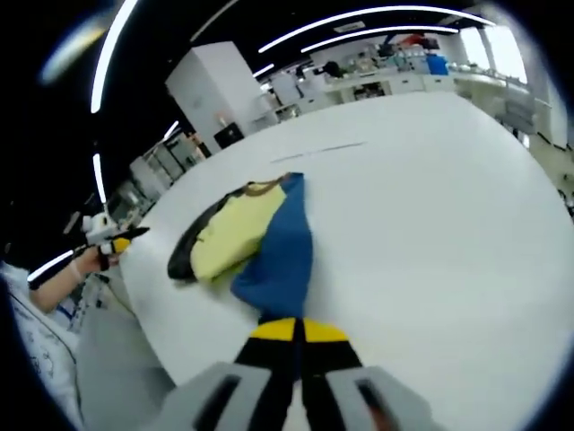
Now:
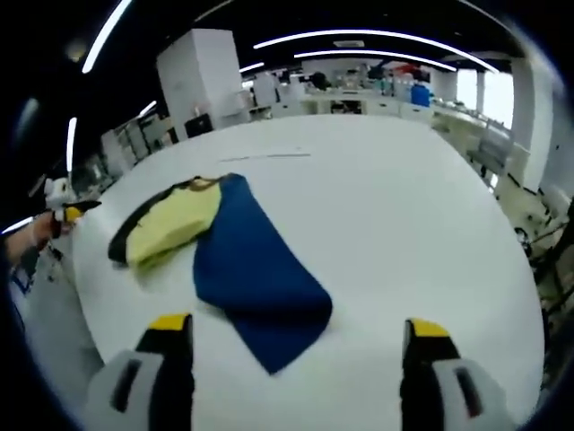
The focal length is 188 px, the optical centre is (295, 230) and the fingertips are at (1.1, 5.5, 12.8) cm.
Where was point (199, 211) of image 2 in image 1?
[265, 214]
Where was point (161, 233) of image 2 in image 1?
[229, 242]
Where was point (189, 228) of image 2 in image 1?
[259, 233]
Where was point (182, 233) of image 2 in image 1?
[253, 239]
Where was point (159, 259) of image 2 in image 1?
[231, 269]
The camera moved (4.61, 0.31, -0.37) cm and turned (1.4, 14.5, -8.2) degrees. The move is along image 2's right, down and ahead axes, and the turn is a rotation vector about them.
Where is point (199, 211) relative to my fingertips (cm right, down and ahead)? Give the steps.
Same point in image 1: (265, 214)
Lens distortion: too large to triangulate
Estimated depth: about 30.0 cm
Right of the camera: about -16.8 cm
Down from the camera: about -3.4 cm
From the fingertips = (right, down, depth) - fingertips = (-16.8, -3.4, 30.0) - (1.1, 5.5, 12.8) = (-17.9, -8.9, 17.2) cm
Would closing now pinch that exact spot? no
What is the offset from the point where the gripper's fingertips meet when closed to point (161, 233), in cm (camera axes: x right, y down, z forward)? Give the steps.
Same point in image 1: (229, 242)
Lens distortion: too large to triangulate
Estimated depth: about 23.7 cm
Right of the camera: about -20.5 cm
Down from the camera: about 0.3 cm
From the fingertips = (right, down, depth) - fingertips = (-20.5, 0.3, 23.7) - (1.1, 5.5, 12.8) = (-21.6, -5.2, 10.9) cm
Would closing now pinch that exact spot? no
